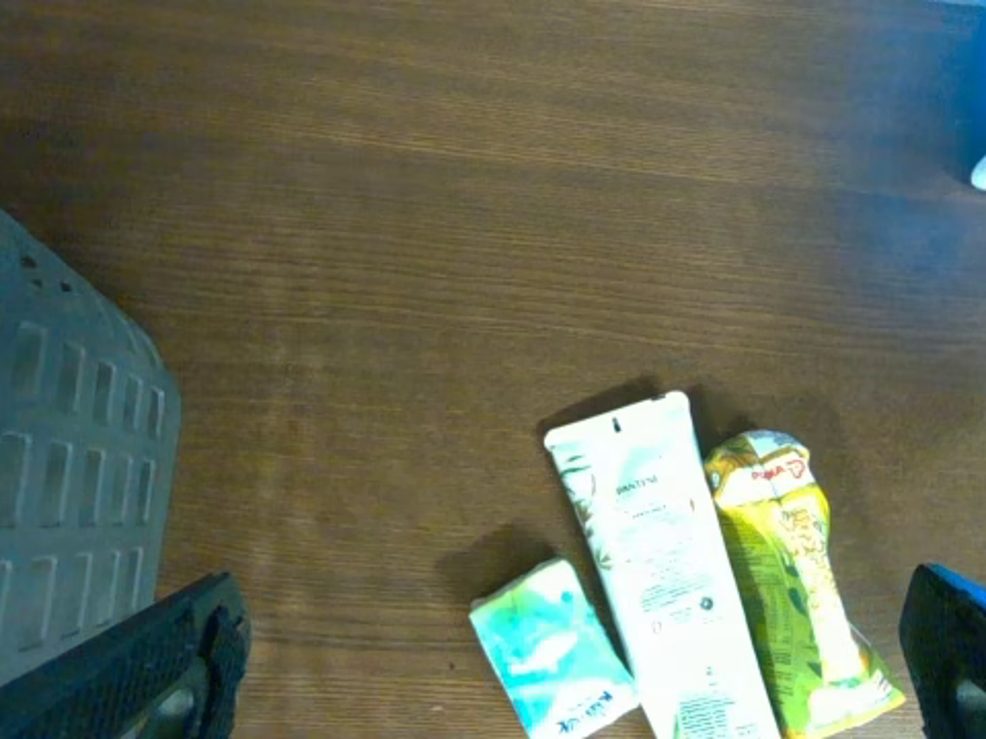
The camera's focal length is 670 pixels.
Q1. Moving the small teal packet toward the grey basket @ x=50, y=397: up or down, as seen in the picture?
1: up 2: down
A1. 1

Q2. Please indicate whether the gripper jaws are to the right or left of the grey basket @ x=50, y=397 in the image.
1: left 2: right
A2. 2

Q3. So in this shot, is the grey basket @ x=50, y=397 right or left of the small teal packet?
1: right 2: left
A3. 2

